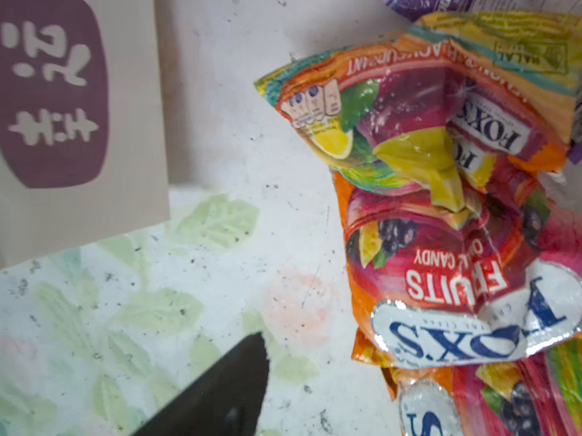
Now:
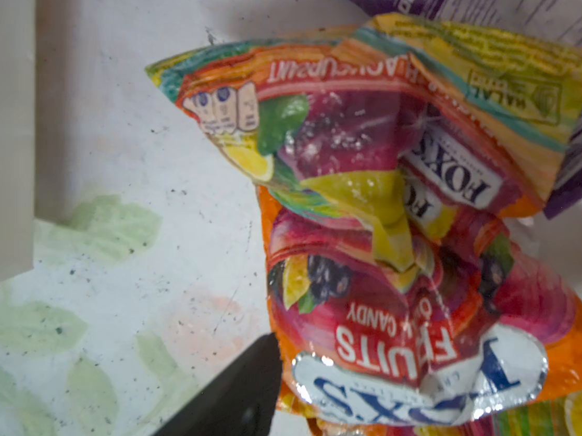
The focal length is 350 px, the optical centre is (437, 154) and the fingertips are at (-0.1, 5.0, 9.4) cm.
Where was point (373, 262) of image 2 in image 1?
[432, 211]
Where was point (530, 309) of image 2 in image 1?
[568, 247]
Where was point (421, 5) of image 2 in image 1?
[455, 8]
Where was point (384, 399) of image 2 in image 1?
[449, 332]
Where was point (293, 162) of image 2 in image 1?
[368, 132]
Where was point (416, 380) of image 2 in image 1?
[474, 307]
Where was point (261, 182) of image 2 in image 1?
[340, 164]
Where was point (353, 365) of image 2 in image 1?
[421, 302]
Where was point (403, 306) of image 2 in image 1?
[459, 241]
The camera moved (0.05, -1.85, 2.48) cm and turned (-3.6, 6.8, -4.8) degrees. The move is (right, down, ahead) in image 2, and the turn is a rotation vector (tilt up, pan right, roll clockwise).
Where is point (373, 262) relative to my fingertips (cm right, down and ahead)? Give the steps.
In image 1: (432, 211)
Lens distortion: small
Corrected for the turn = (432, 211) rotated by (3.6, -6.8, 4.8) degrees = (387, 187)
Parallax in y = 187 - 262 = -75 px
Pixels from centre = 187 - 154 = 33 px
Depth = (focal length * move down - pixels from centre * move ahead) / parallax = (350 * (-1.85) - 33 * 2.48) / (-75) = (-647.5 - 81.84) / (-75) = -729.34 / (-75) = 9.7 cm
Right of the camera ~ -1.8 cm
Down from the camera ~ 2.8 cm
From the fingertips = (right, down, depth) - fingertips = (-1.8, 2.8, 9.7) - (-0.1, 5.0, 9.4) = (-1.7, -2.2, 0.3) cm
Is that point where the fingertips would close? no
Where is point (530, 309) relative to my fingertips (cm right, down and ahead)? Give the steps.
In image 1: (568, 247)
Lens distortion: small
Corrected for the turn = (568, 247) rotated by (3.6, -6.8, 4.8) degrees = (514, 229)
Parallax in y = 229 - 309 = -80 px
Pixels from centre = 229 - 154 = 75 px
Depth = (focal length * move down - pixels from centre * move ahead) / parallax = (350 * (-1.85) - 75 * 2.48) / (-80) = (-647.5 - 186) / (-80) = -833.5 / (-80) = 10.4 cm
Right of the camera ~ 2.8 cm
Down from the camera ~ 4.3 cm
From the fingertips = (right, down, depth) - fingertips = (2.8, 4.3, 10.4) - (-0.1, 5.0, 9.4) = (2.9, -0.7, 1.0) cm
Is that point where the fingertips would close? maybe
